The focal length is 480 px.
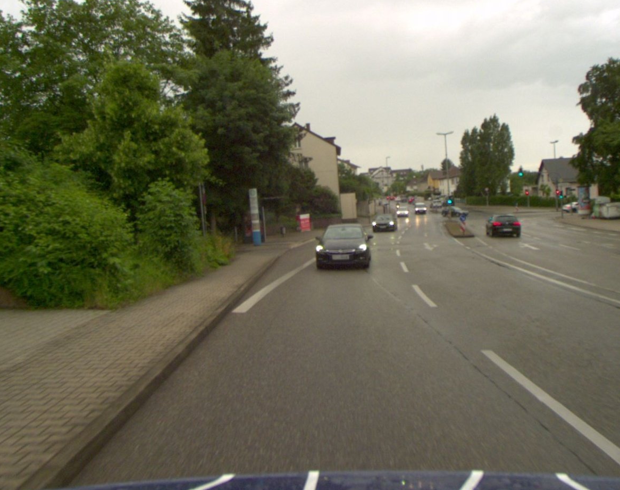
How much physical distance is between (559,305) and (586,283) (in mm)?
3531

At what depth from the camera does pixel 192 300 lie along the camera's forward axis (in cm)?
1012

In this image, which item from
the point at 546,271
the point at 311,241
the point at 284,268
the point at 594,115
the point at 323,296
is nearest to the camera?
the point at 323,296

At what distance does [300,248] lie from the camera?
27.5 meters

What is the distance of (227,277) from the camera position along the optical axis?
1419 centimetres

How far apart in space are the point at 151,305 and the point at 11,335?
2.78 meters

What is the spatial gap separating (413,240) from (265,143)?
36.4ft

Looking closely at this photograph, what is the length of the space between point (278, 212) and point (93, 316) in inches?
1437

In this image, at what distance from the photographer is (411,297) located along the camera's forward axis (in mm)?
10410

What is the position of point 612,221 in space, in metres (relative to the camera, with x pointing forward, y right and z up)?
(40.93, 25.74, 2.04)

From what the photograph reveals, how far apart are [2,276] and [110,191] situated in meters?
7.53

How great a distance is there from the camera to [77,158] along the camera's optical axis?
1441 centimetres

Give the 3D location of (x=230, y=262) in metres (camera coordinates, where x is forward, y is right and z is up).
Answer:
(18.34, -3.01, -0.63)

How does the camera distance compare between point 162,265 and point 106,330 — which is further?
point 162,265

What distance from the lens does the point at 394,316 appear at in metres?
8.42

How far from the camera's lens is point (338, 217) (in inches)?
2070

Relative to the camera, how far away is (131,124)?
1512 centimetres

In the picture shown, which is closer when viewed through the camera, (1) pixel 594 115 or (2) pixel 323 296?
(2) pixel 323 296

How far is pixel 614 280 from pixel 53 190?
45.6 ft

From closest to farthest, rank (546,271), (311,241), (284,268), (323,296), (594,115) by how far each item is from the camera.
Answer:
(323,296), (546,271), (284,268), (311,241), (594,115)

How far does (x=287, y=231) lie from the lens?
3716cm

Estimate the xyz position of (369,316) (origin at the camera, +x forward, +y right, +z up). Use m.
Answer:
(8.43, 1.02, -1.22)

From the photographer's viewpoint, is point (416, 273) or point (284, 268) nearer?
point (416, 273)
